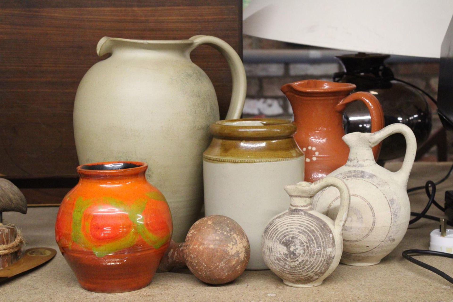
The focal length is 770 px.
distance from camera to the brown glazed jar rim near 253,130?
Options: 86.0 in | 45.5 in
45.5 in
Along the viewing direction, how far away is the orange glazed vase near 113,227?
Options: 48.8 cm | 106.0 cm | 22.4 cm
106.0 cm
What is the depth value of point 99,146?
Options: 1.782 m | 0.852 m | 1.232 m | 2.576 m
1.232 m
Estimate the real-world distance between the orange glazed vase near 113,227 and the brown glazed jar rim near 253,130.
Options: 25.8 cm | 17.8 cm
25.8 cm
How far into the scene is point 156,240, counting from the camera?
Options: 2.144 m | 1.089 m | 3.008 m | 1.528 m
1.089 m
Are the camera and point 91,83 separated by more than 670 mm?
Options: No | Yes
Yes
